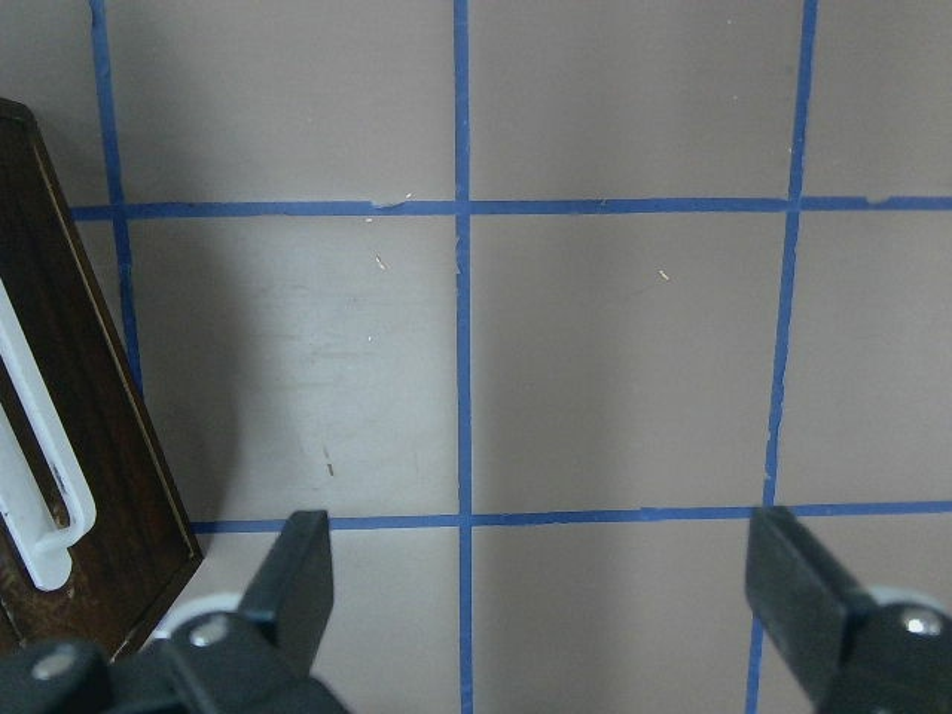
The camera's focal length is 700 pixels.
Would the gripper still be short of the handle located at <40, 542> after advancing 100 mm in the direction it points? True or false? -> True
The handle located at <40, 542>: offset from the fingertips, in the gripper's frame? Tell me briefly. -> Shift 9.5 in left, 3.7 in down and 6.7 in forward.
